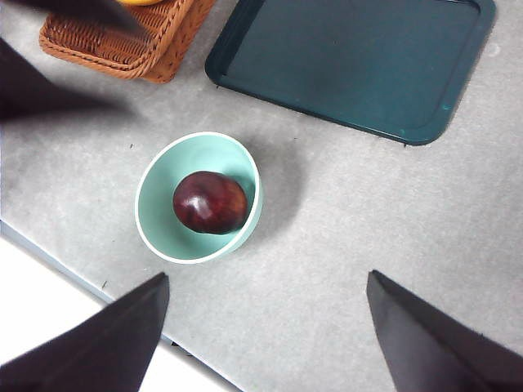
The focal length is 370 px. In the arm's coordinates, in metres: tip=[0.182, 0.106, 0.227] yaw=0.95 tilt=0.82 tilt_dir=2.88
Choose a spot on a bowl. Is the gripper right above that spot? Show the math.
Bowl: pixel (159, 221)
Where the gripper would land: (355, 320)
Gap right in the image ≈ -0.168 m
Gap up in the image ≈ 0.086 m
Image right, in the arm's axes = (cos(yaw), sin(yaw)) = (cos(0.95), sin(0.95)) = (0.582, 0.813)
Image up, in the arm's axes = (-sin(yaw), cos(yaw)) = (-0.813, 0.582)
Move = gap right * image right + gap up * image up = -0.168 * (0.582, 0.813) + 0.086 * (-0.813, 0.582) = (-0.168, -0.087) m
Target = tip + move = (0.182, 0.106) + (-0.168, -0.087) = (0.014, 0.019) m
Distance to move = sqrt((-0.168)^2 + (-0.087)^2) = 0.189 m
Lined up (within 0.02 m)? 0.189 >= 0.02, so no
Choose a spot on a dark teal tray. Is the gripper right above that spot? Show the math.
Dark teal tray: pixel (351, 61)
Where the gripper would land: (355, 320)
Gap right in the image ≈ 0.017 m
Gap up in the image ≈ 0.247 m
Image right, in the arm's axes = (cos(yaw), sin(yaw)) = (cos(0.95), sin(0.95)) = (0.582, 0.813)
Image up, in the arm's axes = (-sin(yaw), cos(yaw)) = (-0.813, 0.582)
Move = gap right * image right + gap up * image up = 0.017 * (0.582, 0.813) + 0.247 * (-0.813, 0.582) = (-0.191, 0.158) m
Target = tip + move = (0.182, 0.106) + (-0.191, 0.158) = (-0.009, 0.264) m
Distance to move = sqrt((-0.191)^2 + 0.158^2) = 0.248 m
Lined up (within 0.02 m)? 0.248 >= 0.02, so no
